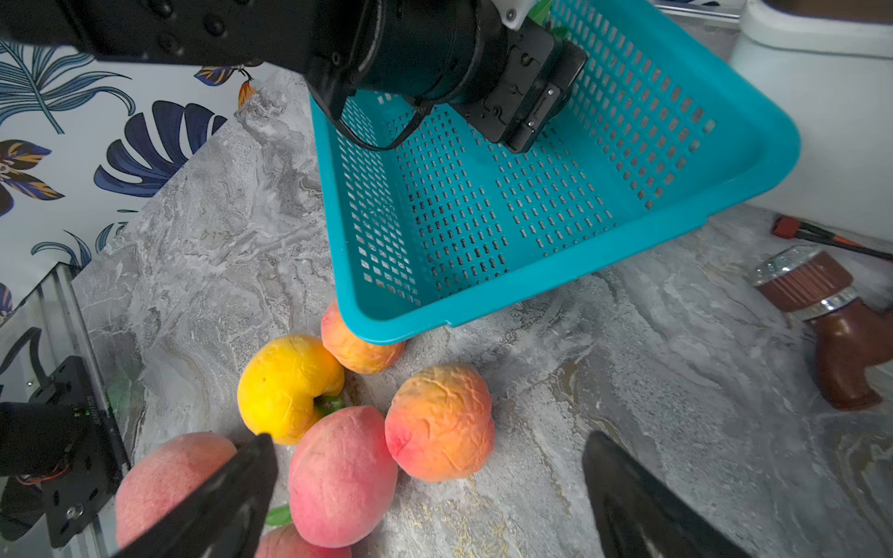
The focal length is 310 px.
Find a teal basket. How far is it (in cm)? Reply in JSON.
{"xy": [463, 225], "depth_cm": 31.1}
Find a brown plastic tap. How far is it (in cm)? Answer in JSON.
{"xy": [801, 277], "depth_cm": 19.0}
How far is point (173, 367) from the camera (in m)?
0.355
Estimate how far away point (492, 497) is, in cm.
22.2
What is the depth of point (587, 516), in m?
0.204
